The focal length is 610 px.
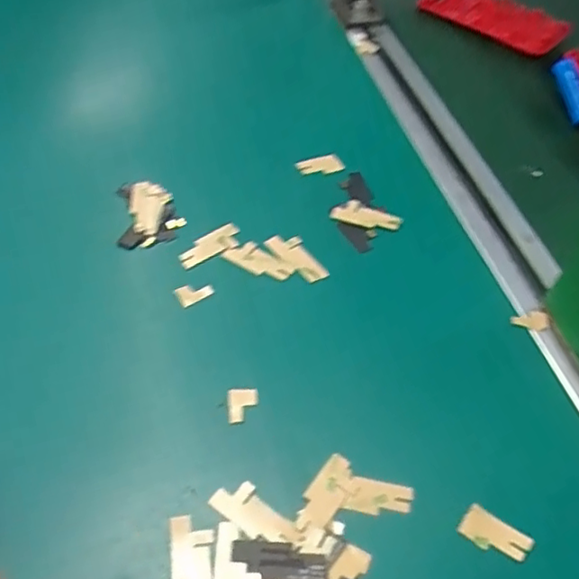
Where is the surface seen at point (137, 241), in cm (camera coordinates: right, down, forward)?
(-8.9, -2.8, 35.2)

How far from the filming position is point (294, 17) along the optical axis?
58.4cm

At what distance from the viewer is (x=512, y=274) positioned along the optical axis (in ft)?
1.177

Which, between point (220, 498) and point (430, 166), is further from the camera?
point (430, 166)

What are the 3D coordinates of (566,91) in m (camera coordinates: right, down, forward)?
(0.205, -0.147, 0.463)

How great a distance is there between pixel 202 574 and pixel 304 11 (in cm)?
50.7

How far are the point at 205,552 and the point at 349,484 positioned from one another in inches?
2.75

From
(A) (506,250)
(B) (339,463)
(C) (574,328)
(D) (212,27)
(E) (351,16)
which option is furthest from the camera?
(D) (212,27)

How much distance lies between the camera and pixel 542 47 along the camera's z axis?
51.2 centimetres

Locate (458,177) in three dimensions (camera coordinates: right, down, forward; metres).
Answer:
(0.112, -0.074, 0.409)

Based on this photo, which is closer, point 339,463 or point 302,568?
point 302,568

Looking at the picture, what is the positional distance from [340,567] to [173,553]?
7.0 cm

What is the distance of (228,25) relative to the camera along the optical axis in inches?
23.73

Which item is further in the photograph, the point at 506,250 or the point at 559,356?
the point at 506,250

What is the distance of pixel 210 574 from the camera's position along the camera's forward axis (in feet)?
0.821

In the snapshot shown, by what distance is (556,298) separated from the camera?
33.0cm

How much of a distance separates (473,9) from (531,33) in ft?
0.176

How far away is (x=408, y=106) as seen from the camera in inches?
17.69

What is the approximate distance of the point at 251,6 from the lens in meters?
0.594

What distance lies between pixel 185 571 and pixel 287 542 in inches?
1.73

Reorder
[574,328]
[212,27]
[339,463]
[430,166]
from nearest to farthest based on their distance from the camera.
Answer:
[339,463] < [574,328] < [430,166] < [212,27]

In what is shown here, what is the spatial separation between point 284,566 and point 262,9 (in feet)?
1.683

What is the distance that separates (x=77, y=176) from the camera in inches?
47.89
